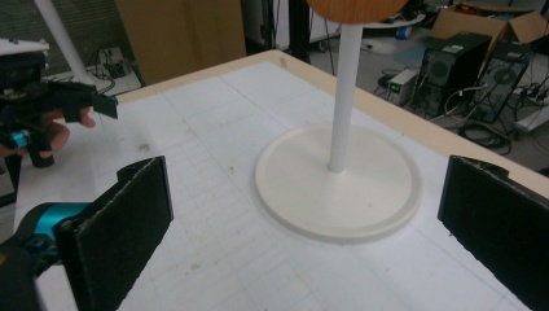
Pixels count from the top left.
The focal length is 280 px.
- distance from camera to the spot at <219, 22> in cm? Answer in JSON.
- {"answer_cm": 184.3}
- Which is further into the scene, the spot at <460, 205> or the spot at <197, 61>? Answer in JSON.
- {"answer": "spot at <197, 61>"}
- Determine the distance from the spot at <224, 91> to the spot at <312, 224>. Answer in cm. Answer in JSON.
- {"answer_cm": 37.4}
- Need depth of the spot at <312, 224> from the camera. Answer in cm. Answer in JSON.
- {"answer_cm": 29.4}
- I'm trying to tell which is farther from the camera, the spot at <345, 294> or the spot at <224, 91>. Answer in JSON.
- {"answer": "spot at <224, 91>"}
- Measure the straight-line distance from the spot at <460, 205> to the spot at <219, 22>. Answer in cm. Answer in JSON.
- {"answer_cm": 201.4}
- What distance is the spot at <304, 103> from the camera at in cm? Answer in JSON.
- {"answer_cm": 51.6}
